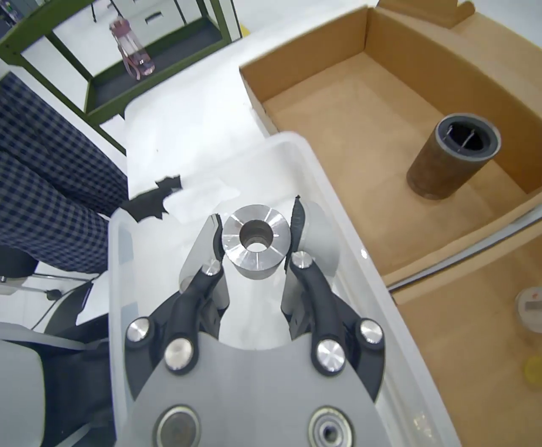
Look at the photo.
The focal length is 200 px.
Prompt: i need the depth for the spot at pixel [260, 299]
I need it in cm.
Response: Around 22.3cm.

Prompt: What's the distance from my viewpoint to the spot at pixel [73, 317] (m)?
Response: The spot at pixel [73, 317] sits about 0.536m away.

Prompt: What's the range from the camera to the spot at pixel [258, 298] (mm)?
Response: About 224mm from the camera.

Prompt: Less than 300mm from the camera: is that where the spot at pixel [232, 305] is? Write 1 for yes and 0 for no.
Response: 1

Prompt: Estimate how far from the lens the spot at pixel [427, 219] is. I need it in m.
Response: Its depth is about 0.202m.

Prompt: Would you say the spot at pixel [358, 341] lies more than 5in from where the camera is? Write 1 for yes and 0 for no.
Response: 0

